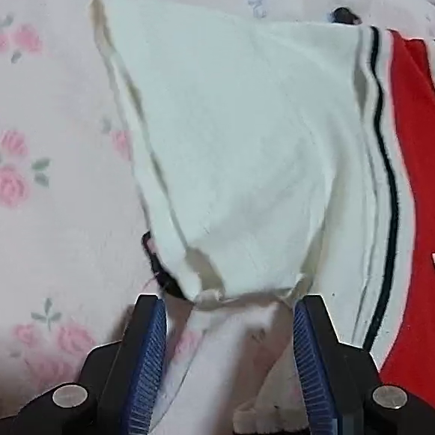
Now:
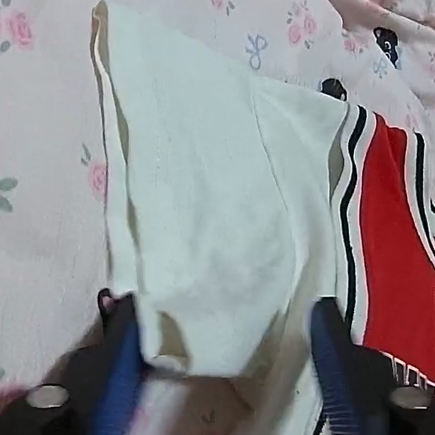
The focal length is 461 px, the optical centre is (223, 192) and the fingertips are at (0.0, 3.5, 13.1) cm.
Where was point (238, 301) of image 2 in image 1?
[272, 224]
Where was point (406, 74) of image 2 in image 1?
out of view
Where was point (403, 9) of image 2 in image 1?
out of view
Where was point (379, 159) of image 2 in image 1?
[404, 72]
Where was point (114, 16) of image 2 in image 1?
[110, 6]
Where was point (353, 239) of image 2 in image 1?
[390, 152]
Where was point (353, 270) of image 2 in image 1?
[394, 181]
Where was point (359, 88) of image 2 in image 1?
[372, 11]
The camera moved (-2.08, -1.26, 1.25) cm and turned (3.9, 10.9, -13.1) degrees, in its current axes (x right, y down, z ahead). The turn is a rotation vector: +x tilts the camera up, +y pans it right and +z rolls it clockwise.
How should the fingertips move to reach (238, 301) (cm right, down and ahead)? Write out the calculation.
Match in image 1: (272, 224)
Lens distortion: small
With the camera's turn undone = (272, 224) rotated by (-3.9, -10.9, 13.1) degrees = (173, 256)
Parallax in x = 173 - 238 = -65 px
Pixels from centre = 173 - 223 = -50 px
Depth = (focal length × move right - pixels from centre × move ahead) / parallax = (461 × (-2.08) - (-50) × 1.25) / (-65) = (-958.88 - (-62.5)) / (-65) = -896.38 / (-65) = 13.8 cm
Right of the camera = (x - centre x) × depth / focal length = (238 - 223) × 13.8 / 461 = 0.4 cm
Down from the camera = (y - centre y) × depth / focal length = (301 - 192) × 13.8 / 461 = 3.3 cm
Offset = (right, down, depth) - fingertips = (0.4, 3.3, 13.8) - (0.0, 3.5, 13.1) = (0.4, -0.2, 0.7) cm
Between the fingers? maybe
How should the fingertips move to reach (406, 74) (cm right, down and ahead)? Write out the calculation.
Match in image 1: out of view, so can't triangulate
Estimated depth ≈ 31.6 cm
Right of the camera ≈ 13.6 cm
Down from the camera ≈ -8.8 cm
Offset = (right, down, depth) - fingertips = (13.6, -8.8, 31.6) - (0.0, 3.5, 13.1) = (13.6, -12.3, 18.5) cm
Between the fingers? no
